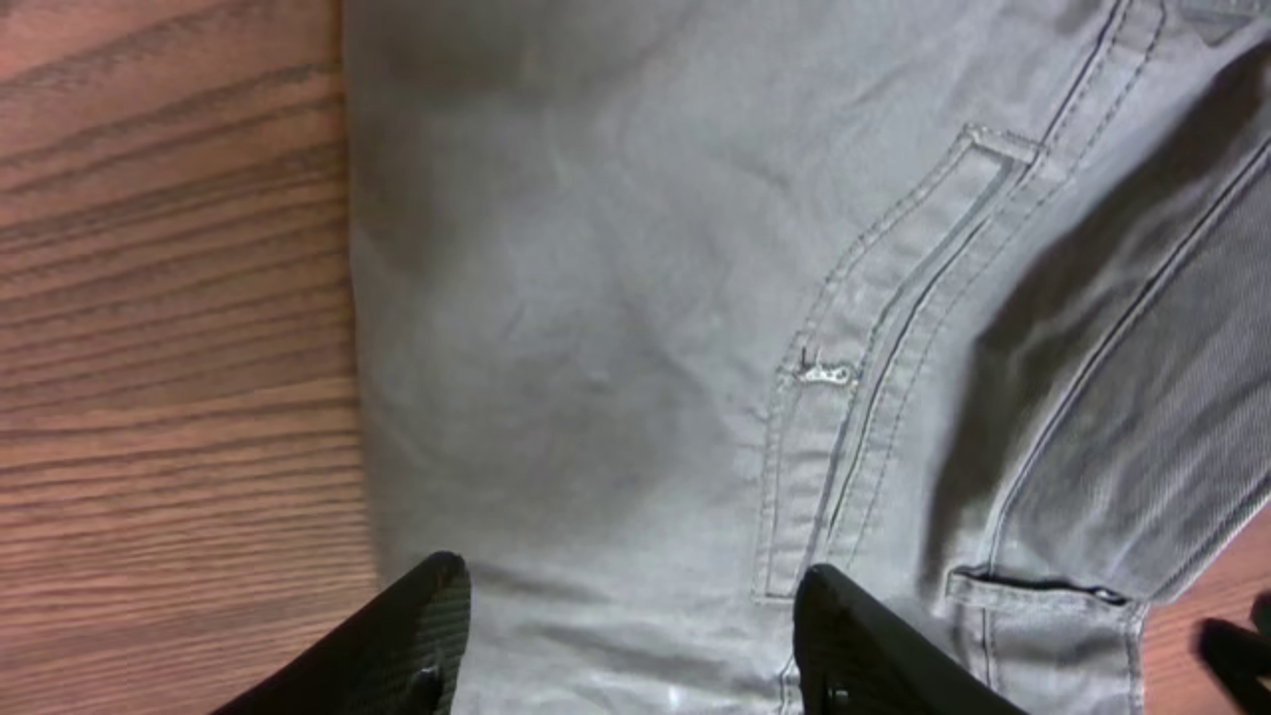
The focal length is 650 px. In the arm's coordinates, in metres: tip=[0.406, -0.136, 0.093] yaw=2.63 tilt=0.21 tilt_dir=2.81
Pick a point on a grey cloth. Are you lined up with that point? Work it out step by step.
Grey cloth: at (656, 298)
Where the gripper would land: (562, 334)
Gap right in the image ~ 0.027 m
Gap up in the image ~ 0.009 m
Image right, in the arm's axes = (cos(yaw), sin(yaw)) = (cos(2.63), sin(2.63)) = (-0.872, 0.490)
Image up, in the arm's axes = (-sin(yaw), cos(yaw)) = (-0.490, -0.872)
Move = gap right * image right + gap up * image up = 0.027 * (-0.872, 0.490) + 0.009 * (-0.490, -0.872) = (-0.028, 0.005) m
Goal = tip + move = (0.406, -0.136) + (-0.028, 0.005) = (0.378, -0.131) m
Length of the move = sqrt((-0.028)**2 + 0.005**2) = 0.028 m
Lined up (within 0.02 m)? 0.028 >= 0.02, so no
